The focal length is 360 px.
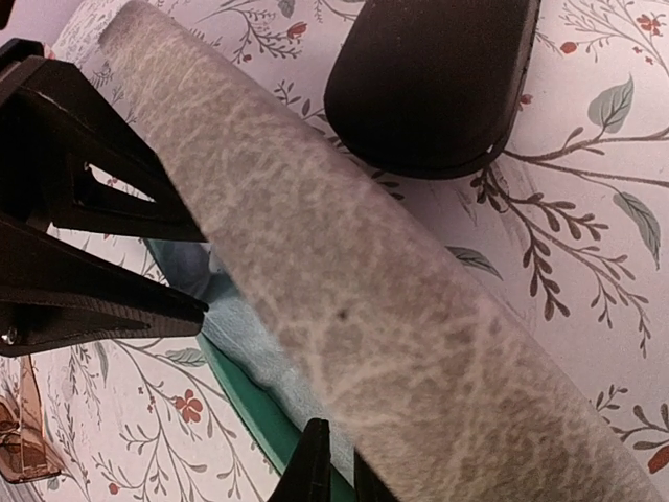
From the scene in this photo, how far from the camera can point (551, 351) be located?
0.090m

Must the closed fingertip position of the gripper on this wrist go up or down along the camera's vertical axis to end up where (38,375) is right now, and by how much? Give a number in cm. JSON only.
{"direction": "down", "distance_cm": 4.3}

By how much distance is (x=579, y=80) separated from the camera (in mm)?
102

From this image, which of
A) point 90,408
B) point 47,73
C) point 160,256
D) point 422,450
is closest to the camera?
point 422,450

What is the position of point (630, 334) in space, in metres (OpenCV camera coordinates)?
(0.090, 0.026, 0.081)

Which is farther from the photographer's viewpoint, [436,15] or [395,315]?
[436,15]

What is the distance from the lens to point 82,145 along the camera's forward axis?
8.4cm

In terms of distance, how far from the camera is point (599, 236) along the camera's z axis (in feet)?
0.299

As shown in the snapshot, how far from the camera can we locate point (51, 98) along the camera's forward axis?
0.237ft

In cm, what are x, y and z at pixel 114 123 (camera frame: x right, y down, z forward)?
(-6.6, -3.7, 8.7)

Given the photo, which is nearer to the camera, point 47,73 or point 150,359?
point 47,73

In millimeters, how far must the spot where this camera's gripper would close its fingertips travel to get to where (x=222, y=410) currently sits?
58

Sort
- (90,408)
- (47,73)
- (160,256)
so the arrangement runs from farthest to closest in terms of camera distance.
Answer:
(90,408), (160,256), (47,73)

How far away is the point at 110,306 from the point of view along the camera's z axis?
0.241ft

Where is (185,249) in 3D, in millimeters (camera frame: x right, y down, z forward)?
(-58, 0, 130)

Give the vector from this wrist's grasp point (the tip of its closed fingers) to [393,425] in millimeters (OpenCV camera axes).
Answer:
(3, -38, -66)

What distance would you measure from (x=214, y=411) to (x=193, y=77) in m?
0.125

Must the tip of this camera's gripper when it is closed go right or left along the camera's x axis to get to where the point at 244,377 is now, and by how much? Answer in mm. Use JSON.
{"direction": "left", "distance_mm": 33}

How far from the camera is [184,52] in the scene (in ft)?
0.158

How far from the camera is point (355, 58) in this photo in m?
0.102

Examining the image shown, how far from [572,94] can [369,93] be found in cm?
7.8

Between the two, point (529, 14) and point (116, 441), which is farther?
point (116, 441)

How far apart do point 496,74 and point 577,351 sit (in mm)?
83

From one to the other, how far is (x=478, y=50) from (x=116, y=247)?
0.193 metres

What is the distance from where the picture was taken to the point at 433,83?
88 mm

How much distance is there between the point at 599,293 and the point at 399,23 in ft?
0.337
